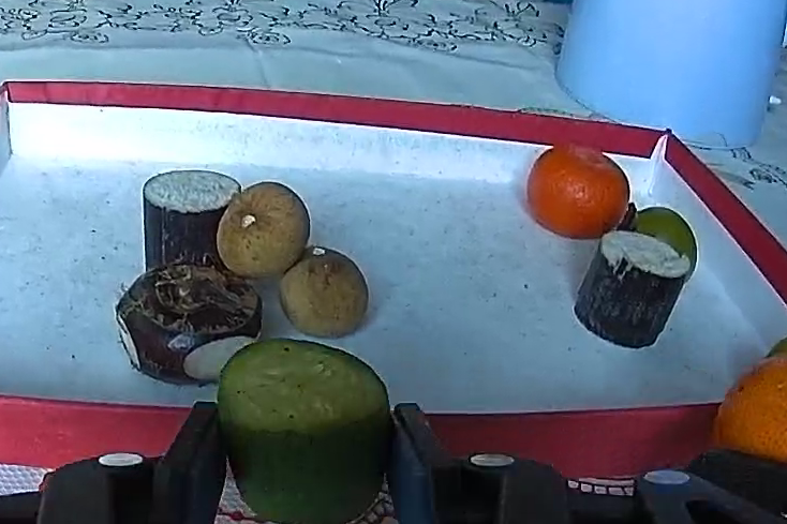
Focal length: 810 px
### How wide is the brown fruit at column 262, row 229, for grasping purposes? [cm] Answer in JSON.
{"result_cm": 2.8}

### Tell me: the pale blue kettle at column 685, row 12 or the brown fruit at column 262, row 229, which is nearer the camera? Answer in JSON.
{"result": "brown fruit"}

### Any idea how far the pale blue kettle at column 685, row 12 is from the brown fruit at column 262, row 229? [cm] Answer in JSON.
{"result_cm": 33.4}

